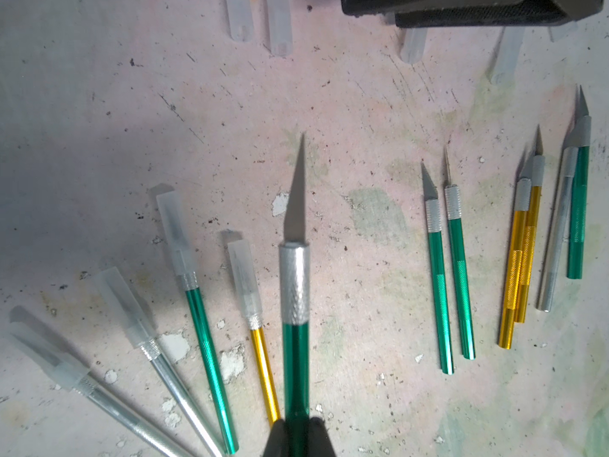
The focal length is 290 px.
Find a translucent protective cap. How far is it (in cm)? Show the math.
Position in the image: (111, 285)
Edge pixels: (102, 271), (146, 342)
Size in the image = √((146 - 102)² + (342 - 271)²) = 84 px
Actual size ≈ 4.0 cm
Depth = focal length × actual size / size in the image = 290 × 4.0 / 84 = 13.8 cm
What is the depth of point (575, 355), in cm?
23.2
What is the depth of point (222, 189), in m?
0.158
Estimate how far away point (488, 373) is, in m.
0.213
